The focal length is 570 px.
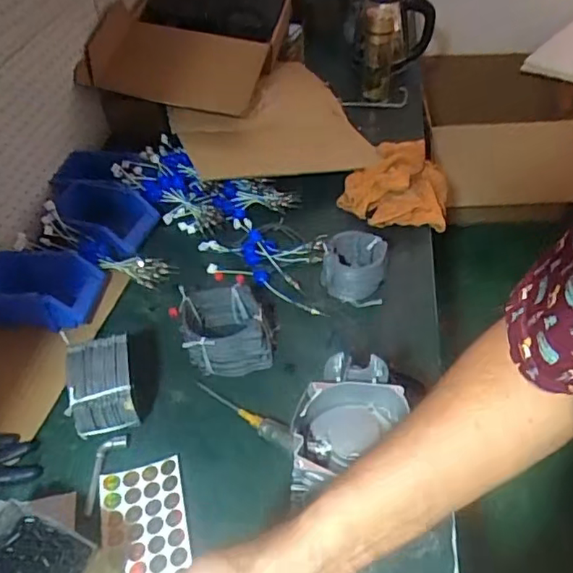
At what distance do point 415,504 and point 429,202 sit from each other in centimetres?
79.9

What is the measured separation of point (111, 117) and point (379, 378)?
2.804 ft

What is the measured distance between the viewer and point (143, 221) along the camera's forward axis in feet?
3.68

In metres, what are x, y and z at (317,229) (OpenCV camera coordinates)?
(0.060, -0.110, 1.100)

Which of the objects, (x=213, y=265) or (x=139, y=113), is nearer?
(x=213, y=265)

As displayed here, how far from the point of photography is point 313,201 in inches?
46.89

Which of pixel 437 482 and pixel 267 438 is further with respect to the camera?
pixel 267 438

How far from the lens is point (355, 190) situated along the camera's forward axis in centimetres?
117.8

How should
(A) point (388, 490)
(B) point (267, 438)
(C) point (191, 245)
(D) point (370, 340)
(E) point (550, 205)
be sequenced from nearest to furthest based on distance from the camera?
(A) point (388, 490)
(B) point (267, 438)
(D) point (370, 340)
(C) point (191, 245)
(E) point (550, 205)

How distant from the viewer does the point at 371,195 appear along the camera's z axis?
3.769 ft

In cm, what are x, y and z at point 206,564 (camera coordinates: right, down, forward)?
(-5.5, 19.2, 39.0)

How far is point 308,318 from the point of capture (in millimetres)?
938

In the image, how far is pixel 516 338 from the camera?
1.263ft

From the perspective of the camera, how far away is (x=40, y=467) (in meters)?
0.76

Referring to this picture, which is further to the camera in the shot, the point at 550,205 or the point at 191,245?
the point at 550,205

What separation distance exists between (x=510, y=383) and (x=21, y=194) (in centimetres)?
91.5

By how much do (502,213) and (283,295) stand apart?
1405mm

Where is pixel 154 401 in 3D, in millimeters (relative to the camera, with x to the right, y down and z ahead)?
(-196, 171, 839)

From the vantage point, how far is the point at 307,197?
1.19 meters

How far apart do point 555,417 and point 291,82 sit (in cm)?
124.1

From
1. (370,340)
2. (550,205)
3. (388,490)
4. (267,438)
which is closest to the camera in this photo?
(388,490)

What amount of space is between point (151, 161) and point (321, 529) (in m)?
0.95

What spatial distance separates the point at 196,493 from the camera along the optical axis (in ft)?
2.40
